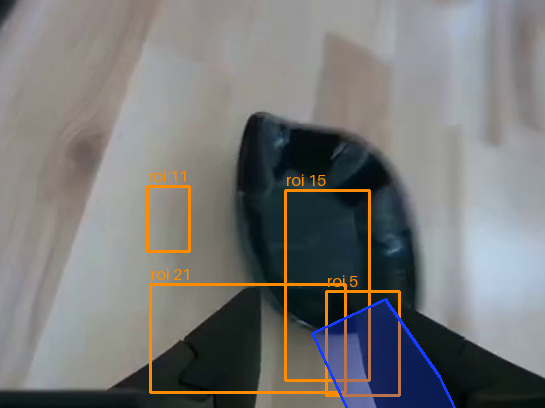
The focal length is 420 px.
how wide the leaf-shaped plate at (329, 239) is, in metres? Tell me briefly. 0.074 m, roughly.
